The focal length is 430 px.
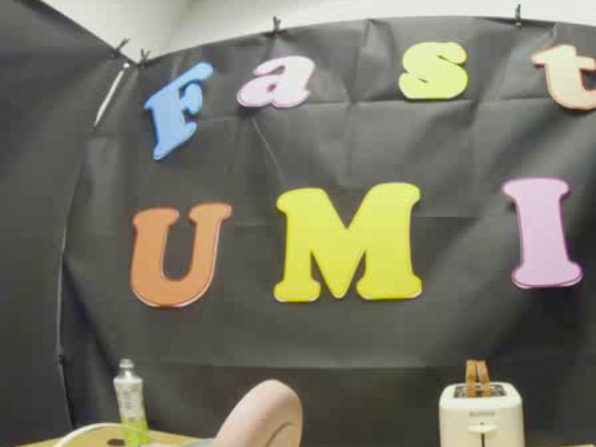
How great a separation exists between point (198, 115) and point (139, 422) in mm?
942

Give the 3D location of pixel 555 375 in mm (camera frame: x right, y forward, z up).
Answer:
(526, 725, -368)

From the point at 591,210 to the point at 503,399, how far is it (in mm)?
615

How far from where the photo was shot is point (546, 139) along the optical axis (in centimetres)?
93.9

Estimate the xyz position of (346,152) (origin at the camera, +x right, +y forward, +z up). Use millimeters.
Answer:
(111, 1074, 204)

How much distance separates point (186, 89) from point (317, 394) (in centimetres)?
110.4

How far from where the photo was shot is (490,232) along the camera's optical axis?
0.89 m

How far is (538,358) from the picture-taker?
75.1 centimetres

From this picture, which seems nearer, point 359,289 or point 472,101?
point 359,289

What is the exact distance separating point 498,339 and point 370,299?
295 millimetres

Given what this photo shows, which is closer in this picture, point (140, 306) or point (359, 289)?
point (359, 289)

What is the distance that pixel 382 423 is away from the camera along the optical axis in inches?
31.48

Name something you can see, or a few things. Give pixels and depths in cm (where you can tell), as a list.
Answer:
- white toaster (482, 435): 45.3 cm
- small bottle (129, 401)

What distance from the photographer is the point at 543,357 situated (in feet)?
2.46

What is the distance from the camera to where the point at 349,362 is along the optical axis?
0.87 metres

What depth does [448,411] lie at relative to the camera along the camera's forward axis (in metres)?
0.49

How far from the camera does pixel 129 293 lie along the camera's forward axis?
1115 mm

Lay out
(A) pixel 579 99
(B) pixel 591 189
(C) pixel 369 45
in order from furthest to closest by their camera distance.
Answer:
(C) pixel 369 45 > (A) pixel 579 99 > (B) pixel 591 189
